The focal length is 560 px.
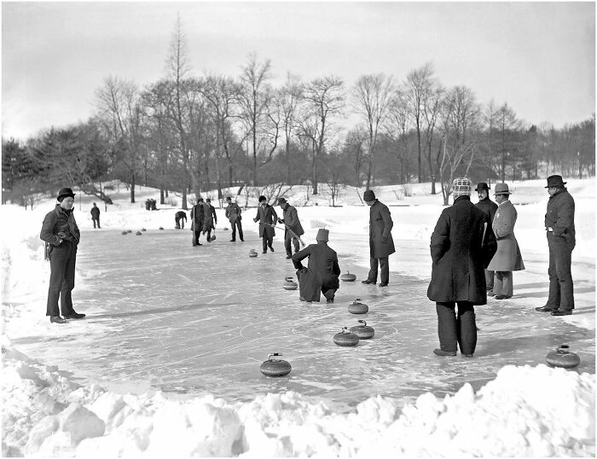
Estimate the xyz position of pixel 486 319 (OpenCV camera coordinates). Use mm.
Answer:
(2213, 1059, 6637)

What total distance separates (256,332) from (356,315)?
1.41m

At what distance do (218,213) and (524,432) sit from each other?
27972 mm

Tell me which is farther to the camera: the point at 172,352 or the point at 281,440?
the point at 172,352

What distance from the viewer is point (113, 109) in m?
41.0

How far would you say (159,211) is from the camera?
3356 centimetres

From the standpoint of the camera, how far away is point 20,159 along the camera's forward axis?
1752 inches

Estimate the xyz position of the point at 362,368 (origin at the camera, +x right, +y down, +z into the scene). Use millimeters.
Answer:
(545, 1173, 4773)

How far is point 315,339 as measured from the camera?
19.2 ft

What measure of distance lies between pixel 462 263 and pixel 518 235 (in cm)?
1276

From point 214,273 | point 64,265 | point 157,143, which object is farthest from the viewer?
point 157,143

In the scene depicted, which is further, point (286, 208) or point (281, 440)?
point (286, 208)

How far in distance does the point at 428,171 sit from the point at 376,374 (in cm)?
4195

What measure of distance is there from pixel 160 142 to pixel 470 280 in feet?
103

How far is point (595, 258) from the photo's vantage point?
11992 millimetres

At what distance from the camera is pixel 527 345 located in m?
5.48

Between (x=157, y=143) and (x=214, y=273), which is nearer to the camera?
(x=214, y=273)

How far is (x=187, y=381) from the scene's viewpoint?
4.44 meters

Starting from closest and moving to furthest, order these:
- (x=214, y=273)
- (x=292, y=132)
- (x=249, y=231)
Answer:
(x=214, y=273), (x=249, y=231), (x=292, y=132)

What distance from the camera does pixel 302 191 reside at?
118 ft

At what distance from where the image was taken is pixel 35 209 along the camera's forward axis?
39.0 meters

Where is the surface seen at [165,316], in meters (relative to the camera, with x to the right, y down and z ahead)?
(-1.65, 1.09, 7.03)

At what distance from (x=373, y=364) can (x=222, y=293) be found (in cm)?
421
